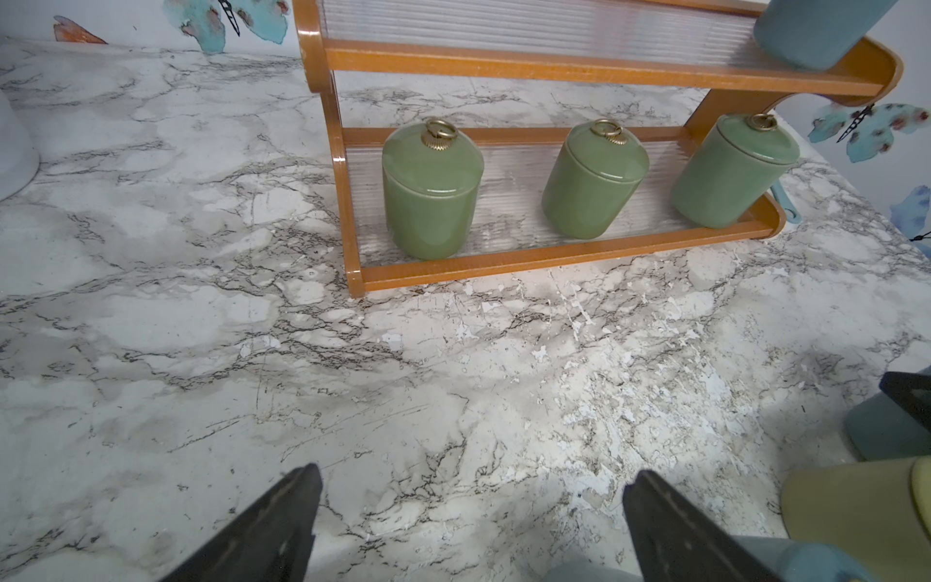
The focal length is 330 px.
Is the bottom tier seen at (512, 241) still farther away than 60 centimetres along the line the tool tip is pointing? No
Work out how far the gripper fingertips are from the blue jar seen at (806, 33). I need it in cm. My estimate: 40.5 centimetres.
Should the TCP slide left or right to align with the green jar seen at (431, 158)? Hmm, left.
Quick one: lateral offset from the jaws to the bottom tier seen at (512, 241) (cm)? Approximately 4.3 centimetres right.
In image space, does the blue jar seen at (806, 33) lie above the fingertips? Yes.
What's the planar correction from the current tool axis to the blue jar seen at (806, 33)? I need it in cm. Move 27.1 centimetres right and 14.7 centimetres up.
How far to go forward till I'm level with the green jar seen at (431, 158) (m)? 0.176 metres ahead.
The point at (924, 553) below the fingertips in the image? Yes.
